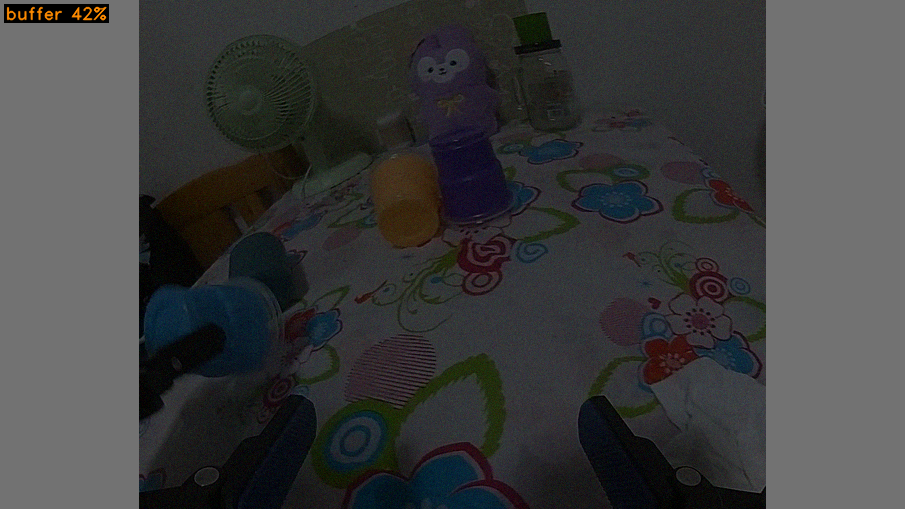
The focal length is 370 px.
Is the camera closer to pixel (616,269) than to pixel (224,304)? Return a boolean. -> False
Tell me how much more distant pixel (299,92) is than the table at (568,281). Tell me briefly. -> Roughly 29 cm farther from the camera.
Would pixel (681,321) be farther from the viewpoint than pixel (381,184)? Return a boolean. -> False
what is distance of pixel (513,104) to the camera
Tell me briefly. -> Approximately 65 cm.
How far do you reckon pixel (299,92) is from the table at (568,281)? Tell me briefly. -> Around 52 cm.
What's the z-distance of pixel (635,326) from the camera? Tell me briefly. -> 18 cm from the camera.
